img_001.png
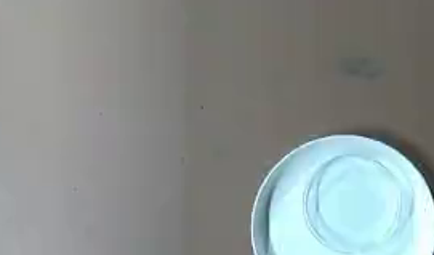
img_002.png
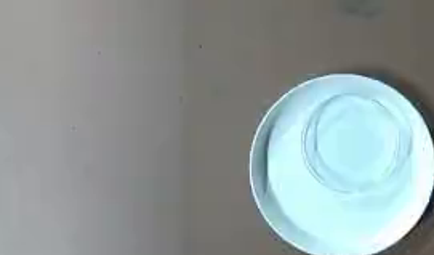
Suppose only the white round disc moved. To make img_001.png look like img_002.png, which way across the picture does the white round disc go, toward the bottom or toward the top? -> Toward the top.
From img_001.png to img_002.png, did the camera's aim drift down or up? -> Down.
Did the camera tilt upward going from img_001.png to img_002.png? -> No.
